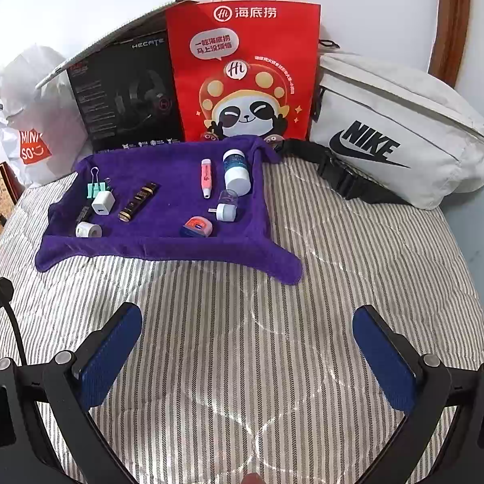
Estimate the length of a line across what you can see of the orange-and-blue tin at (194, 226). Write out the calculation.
Real span ≈ 3.8 cm
Edge pixels: (183, 226), (213, 227)
Apparent span = √((213 - 183)² + (227 - 226)²) = 30 px
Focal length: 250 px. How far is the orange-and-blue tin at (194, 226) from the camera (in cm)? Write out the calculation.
Distance = focal length · real span / apparent span = 250 · 3.8 / 30 = 31.7 cm
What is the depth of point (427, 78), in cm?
23.6
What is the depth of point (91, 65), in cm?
29.2
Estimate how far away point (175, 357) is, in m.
0.230
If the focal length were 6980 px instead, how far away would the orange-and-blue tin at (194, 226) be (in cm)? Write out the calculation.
Distance = focal length · real span / apparent span = 6980 · 3.8 / 30 = 884.1 cm
